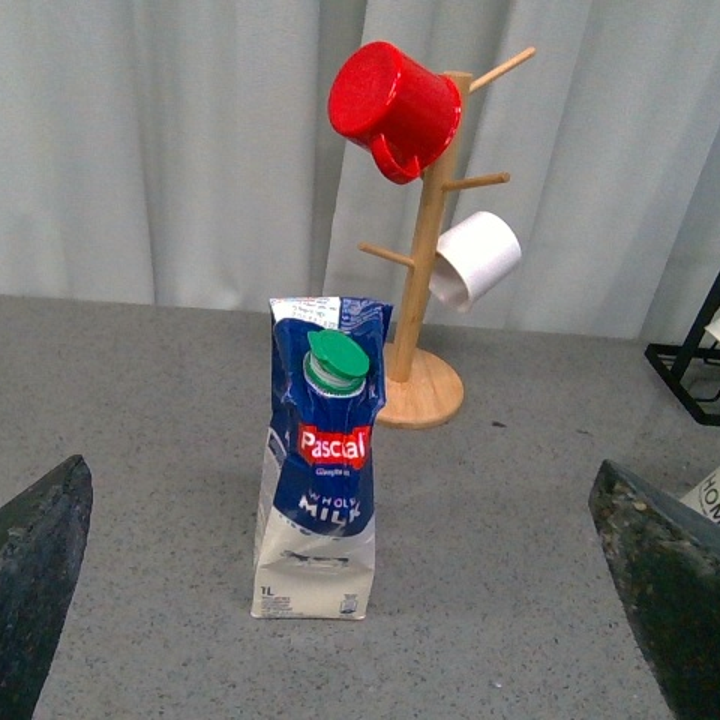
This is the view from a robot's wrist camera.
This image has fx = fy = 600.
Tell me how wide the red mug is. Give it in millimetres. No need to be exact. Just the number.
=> 92
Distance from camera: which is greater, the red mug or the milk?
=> red mug
